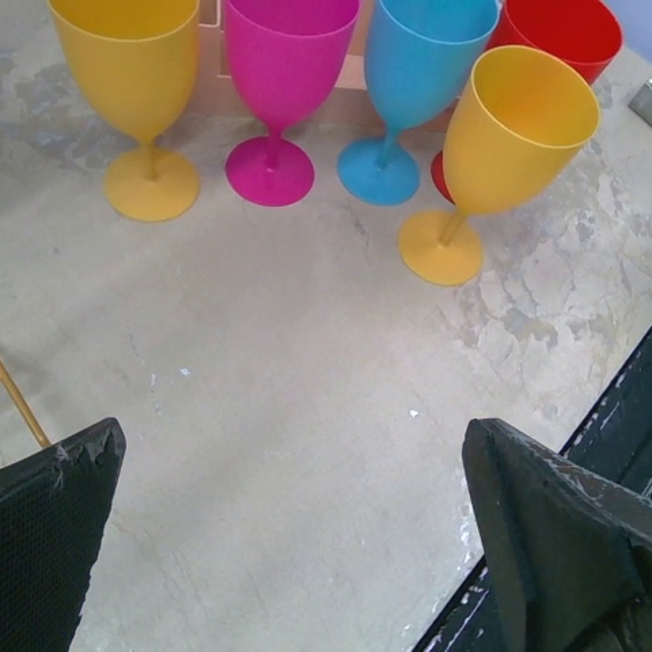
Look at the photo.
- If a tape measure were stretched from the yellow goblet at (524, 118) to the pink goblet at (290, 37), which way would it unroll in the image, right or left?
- Left.
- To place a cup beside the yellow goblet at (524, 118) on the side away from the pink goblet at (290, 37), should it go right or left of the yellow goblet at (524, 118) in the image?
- Right.
